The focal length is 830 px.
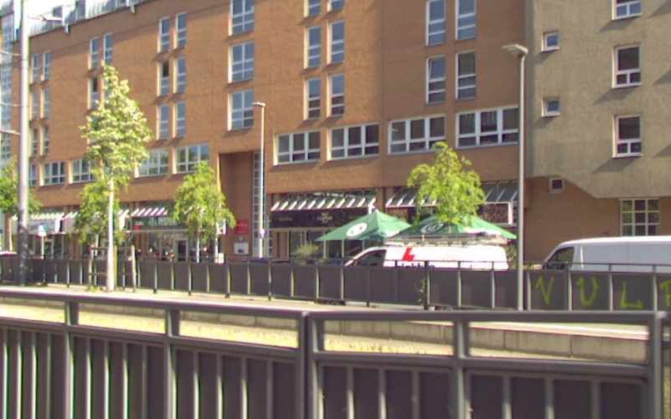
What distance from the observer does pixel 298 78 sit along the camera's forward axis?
45.3 m

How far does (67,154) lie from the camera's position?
59.2 metres

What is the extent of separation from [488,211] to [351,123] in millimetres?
9361

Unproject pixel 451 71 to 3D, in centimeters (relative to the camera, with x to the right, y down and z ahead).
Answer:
(540, -628, 3926)

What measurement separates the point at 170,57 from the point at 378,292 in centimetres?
3905

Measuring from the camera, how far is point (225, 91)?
48945 millimetres

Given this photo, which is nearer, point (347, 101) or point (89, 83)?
point (347, 101)

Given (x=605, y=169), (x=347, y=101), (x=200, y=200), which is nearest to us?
(x=605, y=169)

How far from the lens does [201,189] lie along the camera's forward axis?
40.2 meters

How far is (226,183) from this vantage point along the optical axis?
49.8 meters

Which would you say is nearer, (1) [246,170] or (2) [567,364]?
(2) [567,364]

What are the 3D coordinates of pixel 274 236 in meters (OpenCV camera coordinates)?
(-3.50, 1.50, 46.94)

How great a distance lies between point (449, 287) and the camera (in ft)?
50.9

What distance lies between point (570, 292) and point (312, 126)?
31457mm

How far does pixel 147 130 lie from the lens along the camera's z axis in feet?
71.2

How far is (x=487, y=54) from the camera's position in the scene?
38.0 meters

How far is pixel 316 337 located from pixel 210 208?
2670cm

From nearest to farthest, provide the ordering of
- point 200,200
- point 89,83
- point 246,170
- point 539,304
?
point 539,304
point 200,200
point 246,170
point 89,83

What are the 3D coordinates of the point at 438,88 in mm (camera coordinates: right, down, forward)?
(5124, -5906, 41856)

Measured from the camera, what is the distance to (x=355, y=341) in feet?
44.0

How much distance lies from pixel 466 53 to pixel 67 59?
3316 cm

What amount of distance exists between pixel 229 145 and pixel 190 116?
159 inches
